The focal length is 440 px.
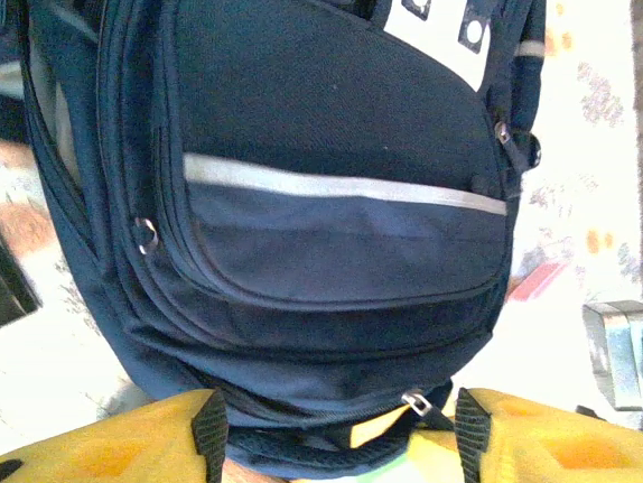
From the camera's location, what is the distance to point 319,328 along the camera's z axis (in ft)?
0.682

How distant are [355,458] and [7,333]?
186 mm

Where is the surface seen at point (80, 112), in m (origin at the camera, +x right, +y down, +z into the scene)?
(-0.098, -0.052, 0.179)

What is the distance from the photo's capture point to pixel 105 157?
178 mm

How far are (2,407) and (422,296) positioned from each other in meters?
0.220

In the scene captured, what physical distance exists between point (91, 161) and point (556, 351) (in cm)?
48.4

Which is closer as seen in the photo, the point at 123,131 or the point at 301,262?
the point at 123,131

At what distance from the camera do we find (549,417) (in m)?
0.073

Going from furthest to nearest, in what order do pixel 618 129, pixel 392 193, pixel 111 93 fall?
pixel 618 129
pixel 392 193
pixel 111 93

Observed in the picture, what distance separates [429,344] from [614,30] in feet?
1.931

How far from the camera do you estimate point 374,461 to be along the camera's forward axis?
0.722ft

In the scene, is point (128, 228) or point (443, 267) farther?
point (443, 267)

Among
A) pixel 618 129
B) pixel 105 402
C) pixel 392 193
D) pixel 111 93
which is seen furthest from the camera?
pixel 618 129

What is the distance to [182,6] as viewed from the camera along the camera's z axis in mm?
186

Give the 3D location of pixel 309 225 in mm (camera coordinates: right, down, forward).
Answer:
(-5, -7, 199)

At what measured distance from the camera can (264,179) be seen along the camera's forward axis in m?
0.187

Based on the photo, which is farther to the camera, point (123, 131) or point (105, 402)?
point (105, 402)

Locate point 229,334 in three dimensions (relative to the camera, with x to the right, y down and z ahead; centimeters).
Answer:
(-4.0, 4.0, 19.0)

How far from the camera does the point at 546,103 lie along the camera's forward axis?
48.1 cm

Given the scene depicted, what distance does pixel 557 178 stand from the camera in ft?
1.597

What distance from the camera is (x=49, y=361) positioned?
0.748 feet

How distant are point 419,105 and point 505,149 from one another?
0.122m

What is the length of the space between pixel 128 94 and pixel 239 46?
0.055 metres
